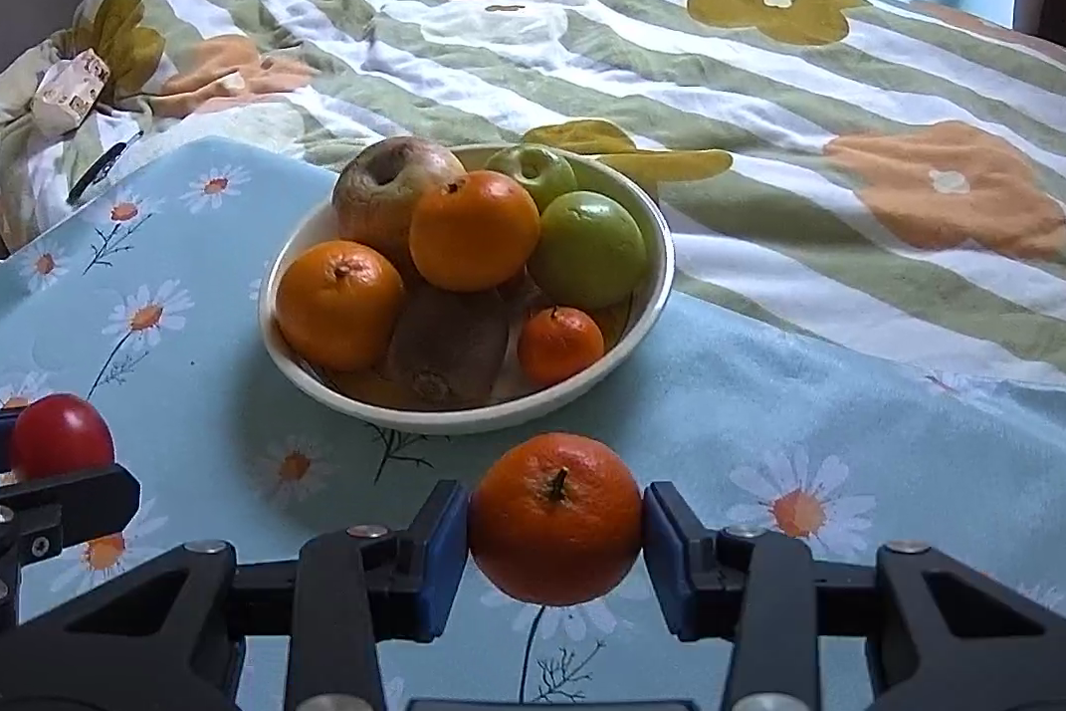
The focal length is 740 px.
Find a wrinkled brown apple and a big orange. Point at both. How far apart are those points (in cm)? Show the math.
Wrinkled brown apple: pixel (377, 193), depth ~ 34.2 cm
Big orange: pixel (553, 517), depth ~ 12.9 cm
Offset in the image plane ~ 12.7 cm
Depth offset = 34.2 - 12.9 = 21.3 cm
Distance = sqrt(offset in the image plane**2 + depth offset**2) = sqrt(12.7**2 + 21.3**2) = 24.8 cm
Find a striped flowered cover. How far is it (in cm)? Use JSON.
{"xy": [941, 193], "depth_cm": 69.1}
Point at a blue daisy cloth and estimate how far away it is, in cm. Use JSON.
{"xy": [1063, 490], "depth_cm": 26.4}
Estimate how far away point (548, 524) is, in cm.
12.8
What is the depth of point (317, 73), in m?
1.023
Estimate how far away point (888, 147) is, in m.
0.759
